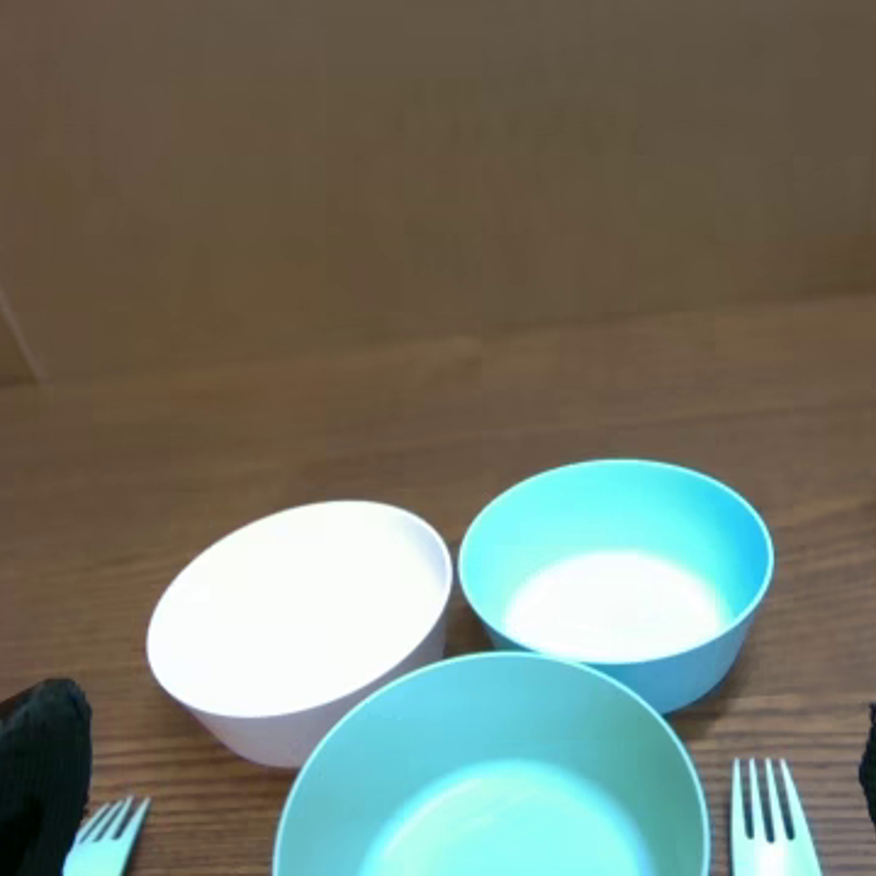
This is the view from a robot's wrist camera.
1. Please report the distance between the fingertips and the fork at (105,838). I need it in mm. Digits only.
241
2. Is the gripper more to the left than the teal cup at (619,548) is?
yes
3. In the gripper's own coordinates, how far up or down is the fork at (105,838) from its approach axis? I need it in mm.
down 170
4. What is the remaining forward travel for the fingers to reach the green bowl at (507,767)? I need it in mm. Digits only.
125
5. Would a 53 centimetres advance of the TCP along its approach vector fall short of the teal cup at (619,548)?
no
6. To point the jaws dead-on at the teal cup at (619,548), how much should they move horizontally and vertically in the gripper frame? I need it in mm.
right 63; down 136
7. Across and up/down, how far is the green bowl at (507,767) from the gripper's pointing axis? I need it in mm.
right 9; down 150
